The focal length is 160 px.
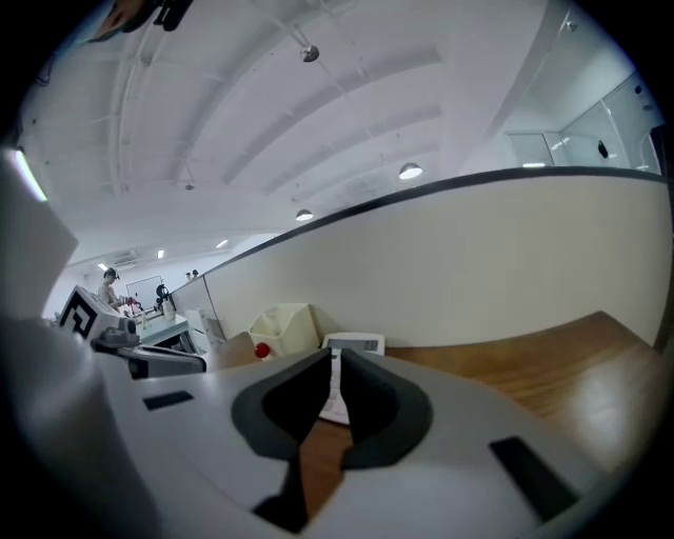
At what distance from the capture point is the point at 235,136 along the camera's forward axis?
7.100 feet

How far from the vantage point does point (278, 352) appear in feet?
0.89

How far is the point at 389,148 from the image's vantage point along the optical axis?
314.1cm

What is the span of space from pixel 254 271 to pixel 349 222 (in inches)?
11.99

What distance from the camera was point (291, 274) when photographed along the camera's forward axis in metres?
0.35

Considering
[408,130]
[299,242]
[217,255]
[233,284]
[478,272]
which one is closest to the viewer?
[478,272]

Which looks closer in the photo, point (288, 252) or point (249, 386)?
point (249, 386)

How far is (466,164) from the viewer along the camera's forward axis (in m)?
2.43

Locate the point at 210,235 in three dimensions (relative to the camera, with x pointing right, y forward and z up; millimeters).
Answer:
(-3205, 3321, 863)

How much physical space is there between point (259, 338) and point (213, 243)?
484.4 cm

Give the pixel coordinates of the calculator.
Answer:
[353, 345]

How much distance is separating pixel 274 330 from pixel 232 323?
1.283ft

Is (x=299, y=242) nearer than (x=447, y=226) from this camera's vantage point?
No

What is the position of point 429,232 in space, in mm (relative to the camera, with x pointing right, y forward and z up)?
(132, 209, 54)

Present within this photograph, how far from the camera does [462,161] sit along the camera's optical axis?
2.47m

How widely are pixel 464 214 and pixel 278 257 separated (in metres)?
0.36

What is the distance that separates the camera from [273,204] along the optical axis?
4.59 m

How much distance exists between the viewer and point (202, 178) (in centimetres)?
251.7
